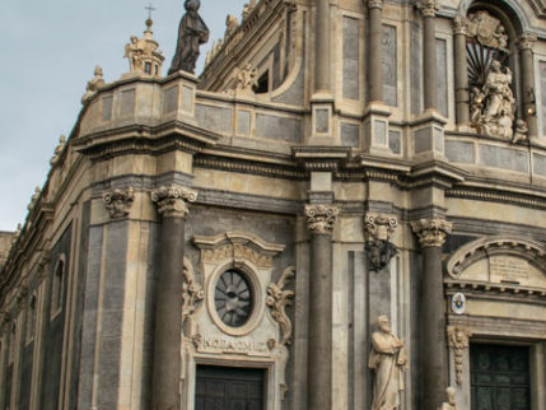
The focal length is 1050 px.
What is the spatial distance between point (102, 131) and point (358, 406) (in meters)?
8.08

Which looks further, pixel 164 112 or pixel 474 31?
pixel 474 31

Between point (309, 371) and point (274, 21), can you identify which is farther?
point (274, 21)

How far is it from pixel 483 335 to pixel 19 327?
53.7ft

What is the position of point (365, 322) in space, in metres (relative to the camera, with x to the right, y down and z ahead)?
(2.06, 2.60, 23.26)

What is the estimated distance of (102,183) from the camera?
23211 millimetres

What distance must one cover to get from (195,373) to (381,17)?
9514mm

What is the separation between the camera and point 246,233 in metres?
23.6

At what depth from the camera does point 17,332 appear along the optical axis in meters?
35.2

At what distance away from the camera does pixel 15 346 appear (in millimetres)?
35280

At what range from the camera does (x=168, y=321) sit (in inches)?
859

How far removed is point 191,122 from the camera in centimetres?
2298

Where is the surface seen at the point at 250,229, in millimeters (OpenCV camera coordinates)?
(-500, 553, 23777)

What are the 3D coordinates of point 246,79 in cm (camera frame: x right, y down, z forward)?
(-64, -309, 2599)

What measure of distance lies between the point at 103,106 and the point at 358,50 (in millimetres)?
6239

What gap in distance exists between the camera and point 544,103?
27.4 metres

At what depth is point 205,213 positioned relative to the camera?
2348cm

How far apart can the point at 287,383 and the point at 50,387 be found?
6.51 m

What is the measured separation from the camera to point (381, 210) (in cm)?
2374

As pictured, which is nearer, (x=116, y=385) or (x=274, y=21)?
(x=116, y=385)

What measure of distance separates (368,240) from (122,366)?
601 cm
